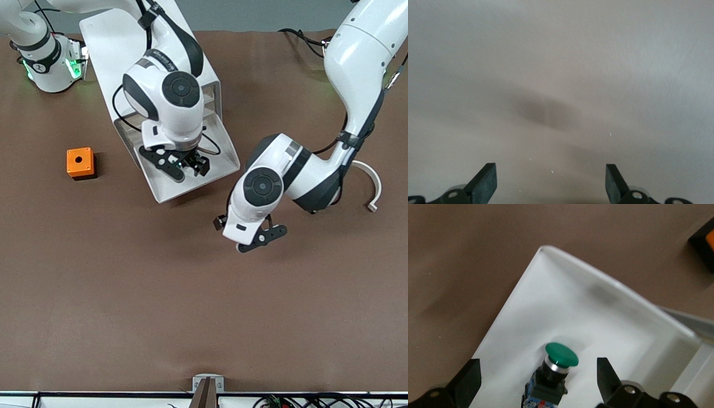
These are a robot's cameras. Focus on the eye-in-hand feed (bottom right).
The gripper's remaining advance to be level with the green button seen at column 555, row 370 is 0.087 metres.
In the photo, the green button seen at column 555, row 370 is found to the right of the gripper.
